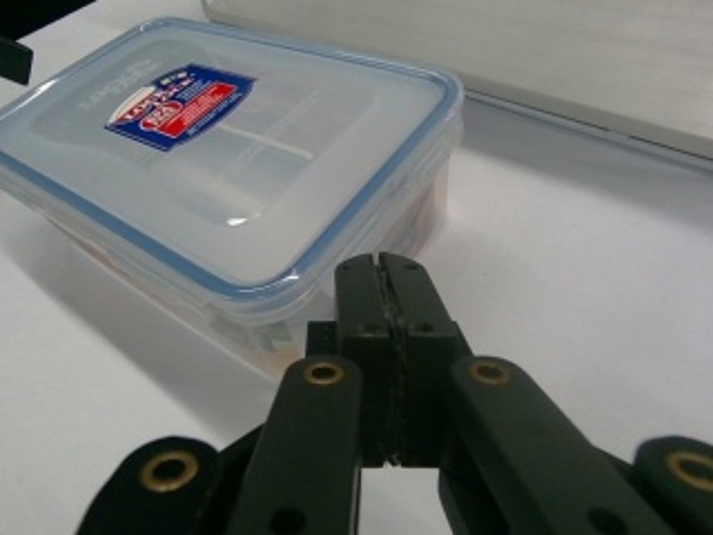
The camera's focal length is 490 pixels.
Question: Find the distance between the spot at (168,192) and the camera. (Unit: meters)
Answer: 0.162

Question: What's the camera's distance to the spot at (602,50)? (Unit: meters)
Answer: 0.274

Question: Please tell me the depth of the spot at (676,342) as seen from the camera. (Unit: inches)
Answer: 7.1

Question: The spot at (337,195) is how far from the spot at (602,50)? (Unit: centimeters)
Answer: 21.2

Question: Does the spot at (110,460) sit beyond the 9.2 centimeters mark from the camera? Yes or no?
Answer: Yes.

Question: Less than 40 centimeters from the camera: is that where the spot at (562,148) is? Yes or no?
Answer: Yes.

